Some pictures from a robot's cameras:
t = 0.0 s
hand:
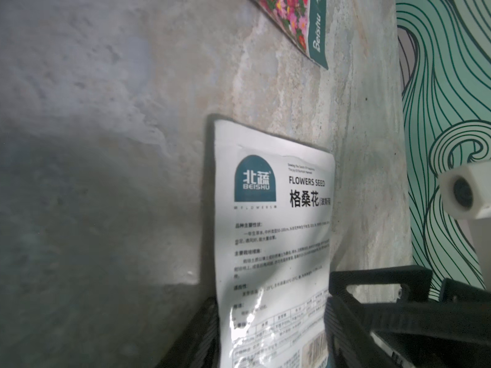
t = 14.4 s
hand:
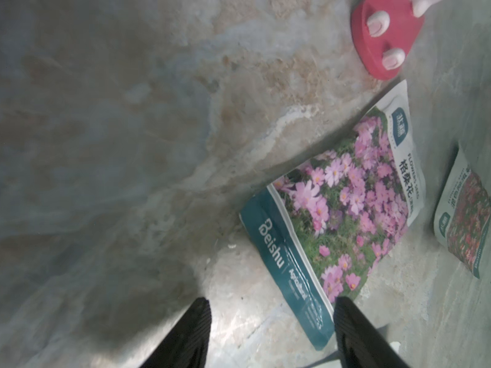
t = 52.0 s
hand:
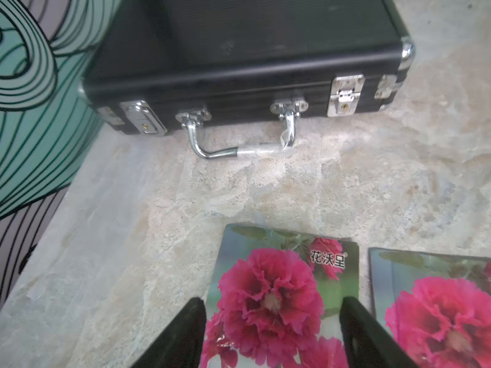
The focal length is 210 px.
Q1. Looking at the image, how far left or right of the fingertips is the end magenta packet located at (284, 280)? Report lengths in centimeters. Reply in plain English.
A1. The side offset from the fingertips to the end magenta packet located at (284, 280) works out to 1.0 centimetres to the right.

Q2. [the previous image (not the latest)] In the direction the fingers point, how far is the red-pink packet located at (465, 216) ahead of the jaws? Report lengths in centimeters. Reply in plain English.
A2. The along-axis distance from the fingertips to the red-pink packet located at (465, 216) works out to 15.3 centimetres.

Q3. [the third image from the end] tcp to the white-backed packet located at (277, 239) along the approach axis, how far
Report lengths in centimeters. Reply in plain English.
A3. The forward distance from the fingertips along the gripper's axis to the white-backed packet located at (277, 239) is 3.3 centimetres.

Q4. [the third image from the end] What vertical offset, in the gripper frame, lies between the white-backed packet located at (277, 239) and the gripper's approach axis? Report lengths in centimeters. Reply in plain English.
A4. To line the gripper up with the white-backed packet located at (277, 239) in its own frame, it must move 0.8 centimetres up.

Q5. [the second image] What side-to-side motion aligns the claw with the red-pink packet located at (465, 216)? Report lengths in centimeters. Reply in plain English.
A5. The left/right gap between the gripper fingers and the red-pink packet located at (465, 216) measures 24.4 centimetres to the right.

